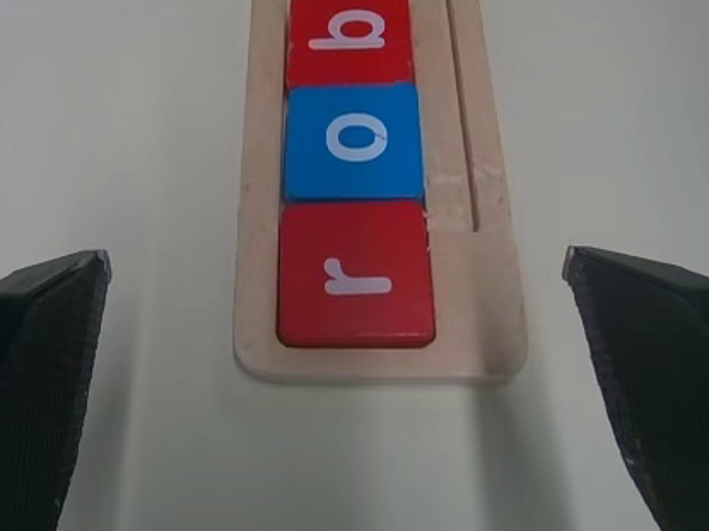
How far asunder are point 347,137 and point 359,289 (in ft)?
0.12

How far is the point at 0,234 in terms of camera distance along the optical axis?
154 millimetres

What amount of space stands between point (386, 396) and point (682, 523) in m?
0.07

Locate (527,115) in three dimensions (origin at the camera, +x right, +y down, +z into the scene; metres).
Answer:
(0.042, -0.037, 0.168)

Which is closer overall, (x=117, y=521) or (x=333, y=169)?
(x=117, y=521)

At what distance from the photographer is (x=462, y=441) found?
0.14 meters

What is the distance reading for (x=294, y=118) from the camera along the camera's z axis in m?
0.16

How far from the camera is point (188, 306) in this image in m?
0.15

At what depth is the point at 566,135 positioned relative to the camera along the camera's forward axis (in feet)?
0.55

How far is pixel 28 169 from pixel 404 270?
0.10 metres

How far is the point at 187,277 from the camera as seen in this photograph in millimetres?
150

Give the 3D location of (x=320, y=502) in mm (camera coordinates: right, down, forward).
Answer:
(-7, 45, 132)

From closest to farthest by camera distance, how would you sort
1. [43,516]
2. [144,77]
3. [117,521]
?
[43,516] → [117,521] → [144,77]

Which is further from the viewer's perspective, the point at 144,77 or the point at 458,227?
the point at 144,77

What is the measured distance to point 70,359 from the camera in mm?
86

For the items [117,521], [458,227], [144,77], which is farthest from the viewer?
[144,77]

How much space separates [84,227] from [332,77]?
0.228ft

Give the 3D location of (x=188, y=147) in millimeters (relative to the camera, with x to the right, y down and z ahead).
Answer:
(-41, -30, 164)

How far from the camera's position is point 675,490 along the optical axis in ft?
0.27

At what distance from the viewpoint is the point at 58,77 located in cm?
17.3

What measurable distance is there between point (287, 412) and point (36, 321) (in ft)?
0.23

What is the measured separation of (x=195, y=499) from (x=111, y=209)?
0.07 meters
